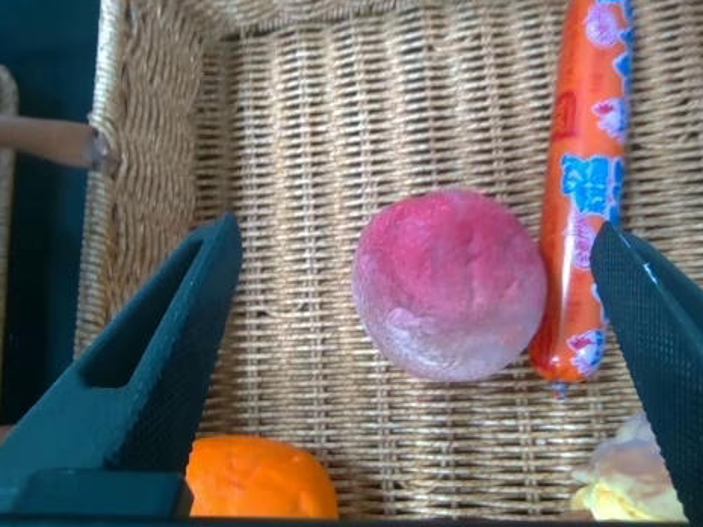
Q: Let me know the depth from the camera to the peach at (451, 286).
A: It's about 16.0 cm away.
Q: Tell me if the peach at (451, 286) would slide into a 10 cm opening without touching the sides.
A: Yes
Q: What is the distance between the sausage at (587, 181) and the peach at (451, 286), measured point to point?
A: It comes to 7.4 cm.
